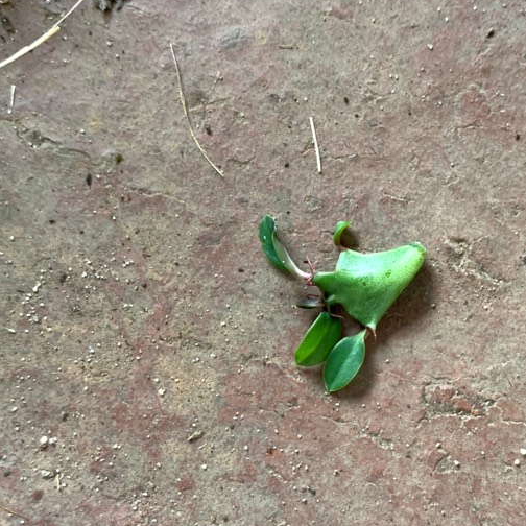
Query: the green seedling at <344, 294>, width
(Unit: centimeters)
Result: My estimate is 5.6 cm.
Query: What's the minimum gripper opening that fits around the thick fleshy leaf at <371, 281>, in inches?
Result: The thick fleshy leaf at <371, 281>: about 0.9 in.
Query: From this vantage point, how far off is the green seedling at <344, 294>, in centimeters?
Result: Approximately 24.6 cm.
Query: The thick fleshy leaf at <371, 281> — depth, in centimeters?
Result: Approximately 24.4 cm.
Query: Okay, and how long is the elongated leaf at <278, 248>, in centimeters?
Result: Around 2.3 cm, longest side.
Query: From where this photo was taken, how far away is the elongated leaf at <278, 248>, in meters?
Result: Estimated at 0.246 m.
